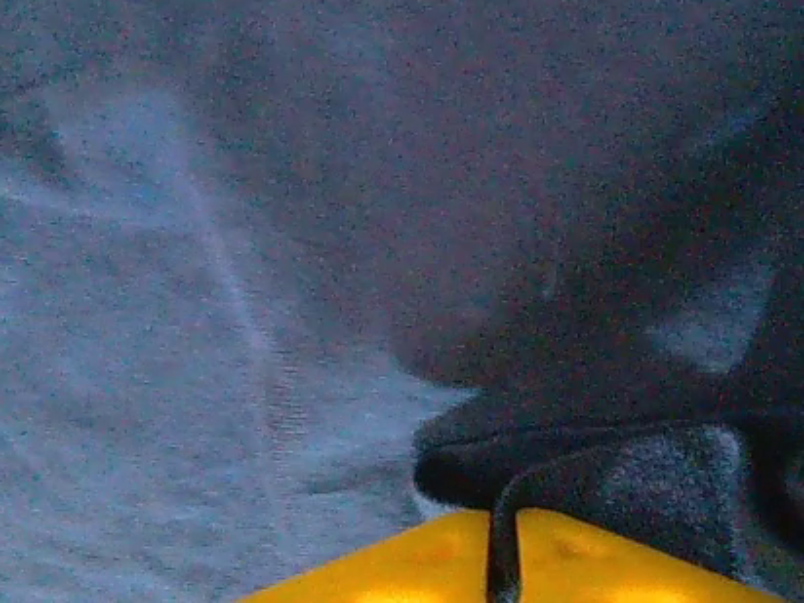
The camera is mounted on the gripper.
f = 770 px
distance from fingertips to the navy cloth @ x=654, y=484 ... 0.021 m
